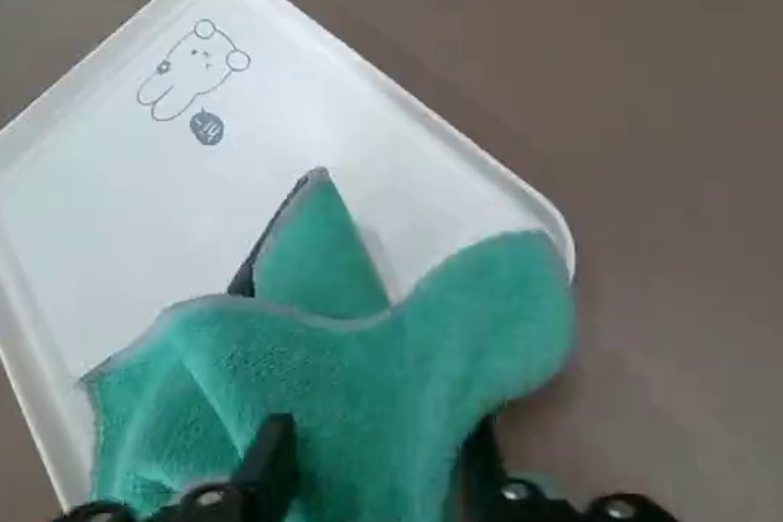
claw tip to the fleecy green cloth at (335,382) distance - 0.8 in
